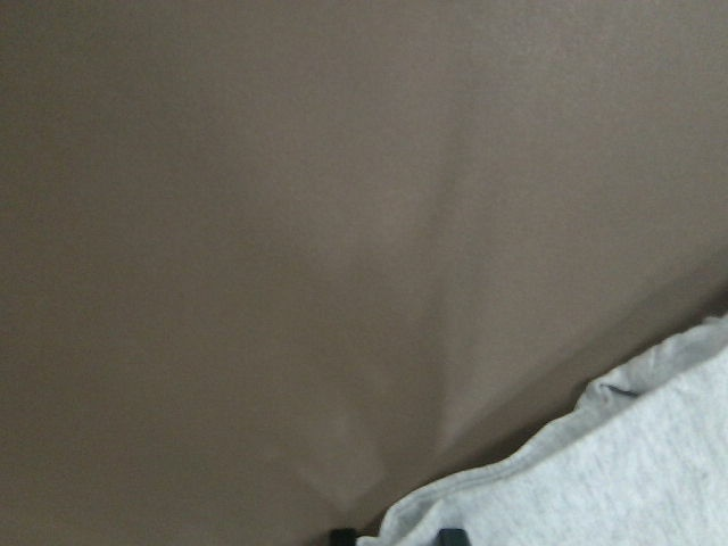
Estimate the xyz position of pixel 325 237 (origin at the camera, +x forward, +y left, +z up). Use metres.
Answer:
(0.130, 0.010, 0.010)

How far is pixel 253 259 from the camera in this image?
0.127m

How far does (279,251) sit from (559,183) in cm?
7.8

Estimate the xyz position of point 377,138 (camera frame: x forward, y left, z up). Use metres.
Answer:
(0.129, -0.003, 0.034)

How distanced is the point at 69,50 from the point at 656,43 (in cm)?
14.6

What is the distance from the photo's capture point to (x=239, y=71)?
0.118 metres

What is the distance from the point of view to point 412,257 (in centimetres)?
13.7

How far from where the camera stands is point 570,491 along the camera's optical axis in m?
0.148

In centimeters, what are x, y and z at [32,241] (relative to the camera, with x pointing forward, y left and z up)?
(11.4, 7.2, 0.7)

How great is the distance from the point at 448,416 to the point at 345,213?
65mm

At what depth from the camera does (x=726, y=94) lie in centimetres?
15.2

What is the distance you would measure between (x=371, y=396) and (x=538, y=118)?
0.086 meters

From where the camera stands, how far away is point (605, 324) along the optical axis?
0.156m

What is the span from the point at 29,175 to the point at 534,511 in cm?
15.1

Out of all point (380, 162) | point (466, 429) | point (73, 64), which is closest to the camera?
point (73, 64)

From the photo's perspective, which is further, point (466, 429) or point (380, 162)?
point (466, 429)

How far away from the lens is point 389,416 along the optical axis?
0.144m

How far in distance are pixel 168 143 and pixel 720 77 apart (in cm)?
15.2

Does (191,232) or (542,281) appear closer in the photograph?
(191,232)

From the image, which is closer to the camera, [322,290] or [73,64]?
[73,64]

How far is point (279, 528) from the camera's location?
0.141 metres

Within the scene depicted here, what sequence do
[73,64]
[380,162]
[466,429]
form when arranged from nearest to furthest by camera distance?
[73,64]
[380,162]
[466,429]

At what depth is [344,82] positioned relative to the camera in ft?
0.408
